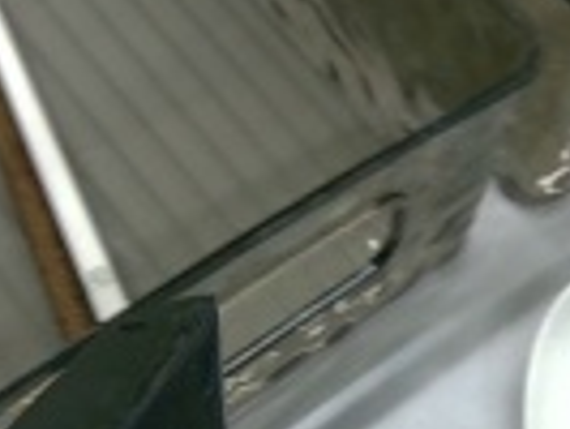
Along the camera's viewing axis, the spot at <186, 75> is 26.5 centimetres out.
The extra depth of the spot at <49, 49> over the spot at <409, 10> is 5.7 centimetres.
The image puts the spot at <319, 362> at a depth of 22.3 centimetres.
In camera coordinates, the spot at <87, 229> has a depth of 23.9 centimetres.
Straight-line distance, the spot at <49, 49> to the spot at <319, 362>: 11.5 centimetres.
Straight-line distance, the spot at <550, 195> to the spot at <186, 75>: 10.4 centimetres.
